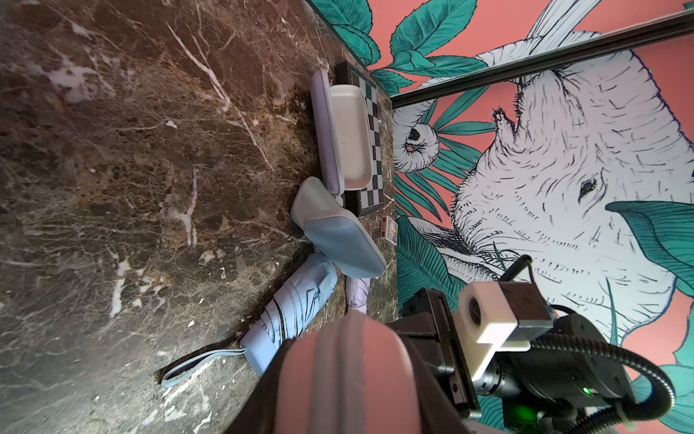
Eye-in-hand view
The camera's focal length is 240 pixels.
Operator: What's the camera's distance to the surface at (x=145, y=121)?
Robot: 20.8 cm
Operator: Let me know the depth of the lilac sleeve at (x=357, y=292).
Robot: 48.0 cm
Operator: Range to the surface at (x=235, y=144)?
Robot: 28.4 cm
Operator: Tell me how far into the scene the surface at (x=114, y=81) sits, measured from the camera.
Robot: 19.1 cm
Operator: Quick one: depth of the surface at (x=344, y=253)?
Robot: 35.9 cm
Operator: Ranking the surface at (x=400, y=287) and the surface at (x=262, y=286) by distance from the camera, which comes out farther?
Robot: the surface at (x=400, y=287)
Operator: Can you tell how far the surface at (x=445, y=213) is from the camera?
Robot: 78.0 cm
